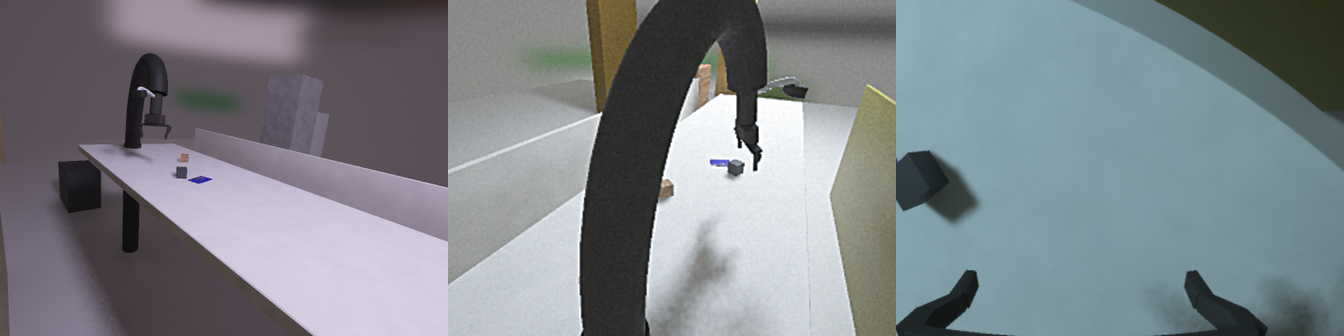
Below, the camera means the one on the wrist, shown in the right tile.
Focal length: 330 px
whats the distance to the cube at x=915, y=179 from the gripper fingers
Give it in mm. 166
